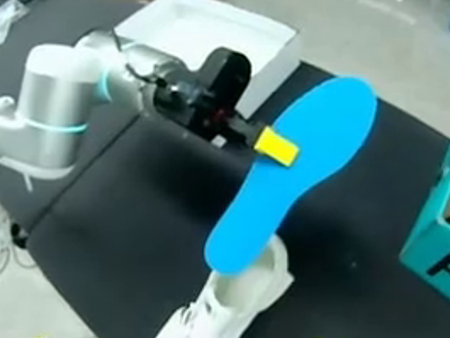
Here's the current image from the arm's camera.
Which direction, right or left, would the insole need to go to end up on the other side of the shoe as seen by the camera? left
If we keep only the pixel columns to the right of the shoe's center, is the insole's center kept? yes
